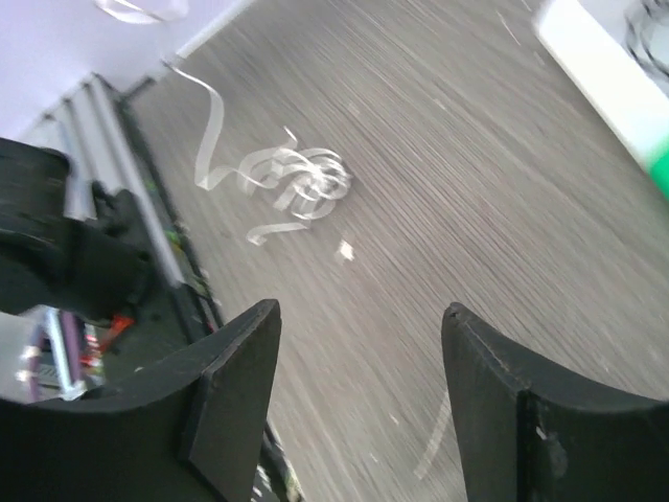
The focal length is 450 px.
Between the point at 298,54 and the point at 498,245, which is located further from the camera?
the point at 298,54

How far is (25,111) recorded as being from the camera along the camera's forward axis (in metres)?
0.547

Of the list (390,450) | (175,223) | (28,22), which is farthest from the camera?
(28,22)

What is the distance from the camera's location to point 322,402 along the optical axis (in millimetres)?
271

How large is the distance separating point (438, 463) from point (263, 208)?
21.9 centimetres

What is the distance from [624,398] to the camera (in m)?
0.066

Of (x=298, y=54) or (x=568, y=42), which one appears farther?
(x=298, y=54)

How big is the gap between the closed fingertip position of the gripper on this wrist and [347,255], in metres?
0.157

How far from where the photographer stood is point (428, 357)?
0.837 feet

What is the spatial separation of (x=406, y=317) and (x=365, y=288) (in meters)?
0.034

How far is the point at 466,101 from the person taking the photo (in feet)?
1.032

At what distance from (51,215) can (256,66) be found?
0.241 meters

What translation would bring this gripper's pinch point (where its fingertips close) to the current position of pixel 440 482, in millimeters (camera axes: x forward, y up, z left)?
(77, -99, -47)

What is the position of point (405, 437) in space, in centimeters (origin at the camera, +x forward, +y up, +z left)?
(24.3, -10.2, -3.9)

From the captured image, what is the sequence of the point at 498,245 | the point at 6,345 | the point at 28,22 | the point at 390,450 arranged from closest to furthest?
1. the point at 390,450
2. the point at 498,245
3. the point at 6,345
4. the point at 28,22

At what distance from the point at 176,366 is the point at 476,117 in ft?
0.906

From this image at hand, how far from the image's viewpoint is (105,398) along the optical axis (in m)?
0.071

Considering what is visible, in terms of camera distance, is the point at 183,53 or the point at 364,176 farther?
the point at 183,53

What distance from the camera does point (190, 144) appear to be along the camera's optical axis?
42.6 centimetres

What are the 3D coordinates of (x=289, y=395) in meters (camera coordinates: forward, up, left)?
(0.282, -0.090, 0.028)

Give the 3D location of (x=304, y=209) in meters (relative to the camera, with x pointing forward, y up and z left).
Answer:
(0.337, 0.030, 0.021)

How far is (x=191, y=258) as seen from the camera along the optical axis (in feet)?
1.201

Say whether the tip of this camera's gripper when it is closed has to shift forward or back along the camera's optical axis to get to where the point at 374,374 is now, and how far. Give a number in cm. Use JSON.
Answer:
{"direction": "forward", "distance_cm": 11.5}

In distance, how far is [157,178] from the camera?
42.6 centimetres

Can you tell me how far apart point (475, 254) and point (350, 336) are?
9.1cm

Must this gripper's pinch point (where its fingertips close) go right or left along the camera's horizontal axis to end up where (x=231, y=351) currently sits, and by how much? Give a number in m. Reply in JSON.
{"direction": "left", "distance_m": 0.030}

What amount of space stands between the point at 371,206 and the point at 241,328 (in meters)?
0.209
